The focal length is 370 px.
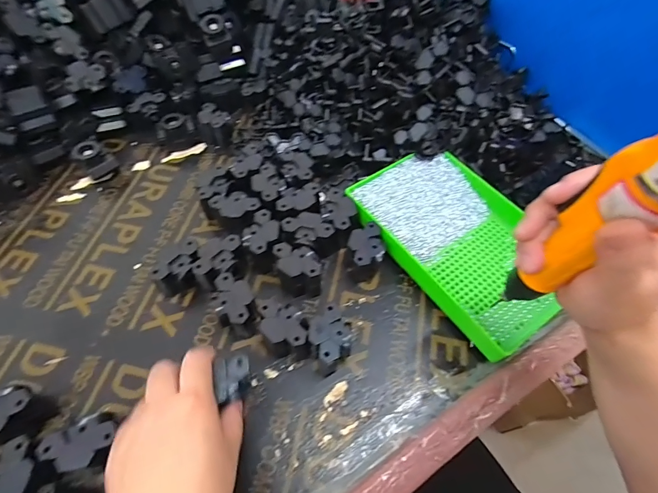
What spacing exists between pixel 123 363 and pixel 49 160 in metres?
0.315

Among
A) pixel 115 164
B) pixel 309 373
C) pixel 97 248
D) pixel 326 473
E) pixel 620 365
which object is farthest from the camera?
pixel 115 164

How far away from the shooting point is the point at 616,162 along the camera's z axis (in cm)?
19.0

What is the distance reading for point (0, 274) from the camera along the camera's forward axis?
0.415 metres

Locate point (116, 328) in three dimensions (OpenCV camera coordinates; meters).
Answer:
(-0.221, 0.086, 0.383)

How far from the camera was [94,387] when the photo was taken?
351 millimetres

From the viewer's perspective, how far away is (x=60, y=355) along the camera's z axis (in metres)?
0.367

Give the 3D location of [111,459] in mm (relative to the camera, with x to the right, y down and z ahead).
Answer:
(-144, 142, 244)

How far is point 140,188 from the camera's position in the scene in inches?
19.21

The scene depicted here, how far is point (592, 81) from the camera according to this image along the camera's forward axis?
1.552ft

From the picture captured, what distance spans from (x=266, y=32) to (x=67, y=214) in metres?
0.386

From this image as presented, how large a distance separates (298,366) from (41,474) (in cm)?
21.2

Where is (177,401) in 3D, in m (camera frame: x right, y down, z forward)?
(-0.106, 0.109, 0.257)

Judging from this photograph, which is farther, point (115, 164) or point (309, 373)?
point (115, 164)

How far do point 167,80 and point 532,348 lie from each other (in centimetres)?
60.3

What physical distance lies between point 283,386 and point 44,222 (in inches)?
14.41

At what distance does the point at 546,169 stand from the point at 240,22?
20.52 inches

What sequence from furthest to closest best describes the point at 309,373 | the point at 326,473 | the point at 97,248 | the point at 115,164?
the point at 115,164, the point at 97,248, the point at 309,373, the point at 326,473

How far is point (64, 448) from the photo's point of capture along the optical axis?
0.288 meters

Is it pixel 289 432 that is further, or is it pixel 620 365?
pixel 289 432

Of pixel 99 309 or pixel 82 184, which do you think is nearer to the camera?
pixel 99 309

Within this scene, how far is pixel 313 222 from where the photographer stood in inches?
16.07

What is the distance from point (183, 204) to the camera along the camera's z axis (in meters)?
0.471
